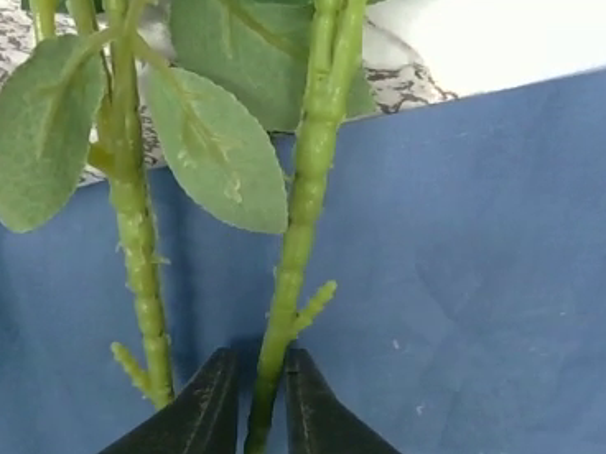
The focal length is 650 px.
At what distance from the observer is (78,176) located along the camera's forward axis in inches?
4.14

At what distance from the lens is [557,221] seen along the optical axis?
143 mm

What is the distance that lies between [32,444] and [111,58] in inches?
4.06

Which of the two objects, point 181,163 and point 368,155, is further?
point 368,155

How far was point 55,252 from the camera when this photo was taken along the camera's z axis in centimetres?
14.5

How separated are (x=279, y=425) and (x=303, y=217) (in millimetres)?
61

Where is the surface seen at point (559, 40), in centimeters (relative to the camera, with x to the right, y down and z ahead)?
(5.2, -3.8, 13.4)

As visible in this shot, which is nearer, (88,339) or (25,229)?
(25,229)

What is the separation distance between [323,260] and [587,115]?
6.3cm

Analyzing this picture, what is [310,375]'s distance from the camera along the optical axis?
120 mm

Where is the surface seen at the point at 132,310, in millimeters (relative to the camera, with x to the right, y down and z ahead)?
(-40, 19, 148)

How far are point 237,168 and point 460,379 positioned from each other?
82mm

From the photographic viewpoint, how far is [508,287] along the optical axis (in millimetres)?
147

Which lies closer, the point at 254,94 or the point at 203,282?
the point at 254,94

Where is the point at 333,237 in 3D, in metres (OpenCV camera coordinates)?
(0.007, 0.003, 0.144)

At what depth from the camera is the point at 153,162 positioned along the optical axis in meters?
0.137

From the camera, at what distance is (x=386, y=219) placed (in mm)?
143

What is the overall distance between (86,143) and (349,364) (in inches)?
3.14

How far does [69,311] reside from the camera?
0.487 feet

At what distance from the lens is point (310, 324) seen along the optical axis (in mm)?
148

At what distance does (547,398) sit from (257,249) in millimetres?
79
